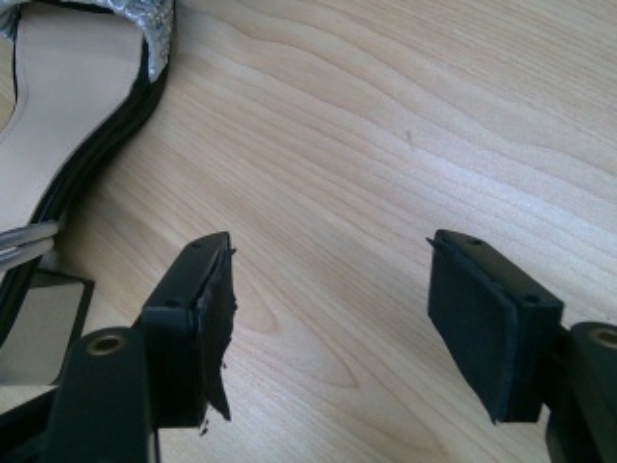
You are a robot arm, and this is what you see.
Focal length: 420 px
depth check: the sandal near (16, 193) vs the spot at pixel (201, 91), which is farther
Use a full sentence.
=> Between the sandal near (16, 193) and the spot at pixel (201, 91), the object deeper in the scene is the spot at pixel (201, 91).
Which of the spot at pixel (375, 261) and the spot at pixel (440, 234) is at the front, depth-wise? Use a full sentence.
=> Of the spot at pixel (375, 261) and the spot at pixel (440, 234), the camera is closer to the spot at pixel (440, 234).
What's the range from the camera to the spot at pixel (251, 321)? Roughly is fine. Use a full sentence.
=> In this image, the depth of the spot at pixel (251, 321) is roughly 18 cm.
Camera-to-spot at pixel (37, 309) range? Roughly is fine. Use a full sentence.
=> By my estimate, the spot at pixel (37, 309) is 16 cm from the camera.
